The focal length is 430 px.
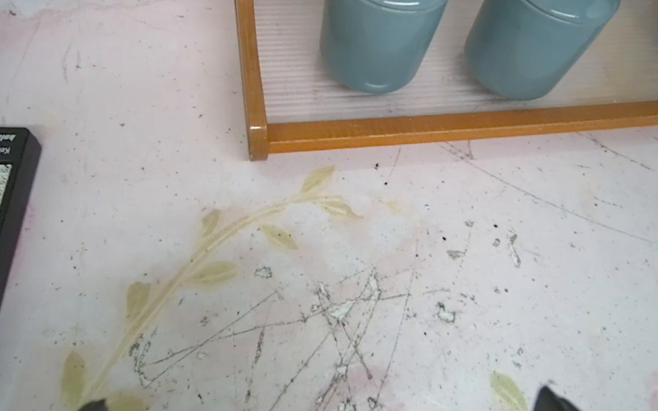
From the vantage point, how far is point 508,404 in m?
0.251

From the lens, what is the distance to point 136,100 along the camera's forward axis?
0.298m

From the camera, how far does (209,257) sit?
0.261 metres

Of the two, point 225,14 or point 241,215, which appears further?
point 225,14

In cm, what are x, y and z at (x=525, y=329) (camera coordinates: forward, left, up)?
(27.0, -11.9, -6.9)

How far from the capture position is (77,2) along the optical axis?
327mm

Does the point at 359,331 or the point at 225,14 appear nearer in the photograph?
the point at 359,331

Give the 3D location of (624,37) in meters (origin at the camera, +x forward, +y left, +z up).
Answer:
(0.386, -0.265, 0.142)

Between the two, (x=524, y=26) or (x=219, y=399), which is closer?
(x=219, y=399)

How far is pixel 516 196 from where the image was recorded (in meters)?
0.310

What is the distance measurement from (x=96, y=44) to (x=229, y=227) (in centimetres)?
16.9

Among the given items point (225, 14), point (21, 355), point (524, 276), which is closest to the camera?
point (21, 355)

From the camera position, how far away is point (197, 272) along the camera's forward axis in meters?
0.256

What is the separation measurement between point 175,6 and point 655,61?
40.9 cm

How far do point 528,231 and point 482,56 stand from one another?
119 mm

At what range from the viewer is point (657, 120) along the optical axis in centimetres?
33.0

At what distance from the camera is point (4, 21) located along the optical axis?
0.310 meters

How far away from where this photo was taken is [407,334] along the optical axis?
0.849 ft

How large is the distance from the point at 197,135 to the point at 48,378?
0.153m

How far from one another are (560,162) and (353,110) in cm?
16.1

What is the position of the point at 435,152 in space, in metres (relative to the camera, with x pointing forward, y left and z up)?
(0.316, -0.077, 0.037)

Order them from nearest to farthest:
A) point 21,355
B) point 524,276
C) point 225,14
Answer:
point 21,355 → point 524,276 → point 225,14

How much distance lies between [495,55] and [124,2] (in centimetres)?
28.2
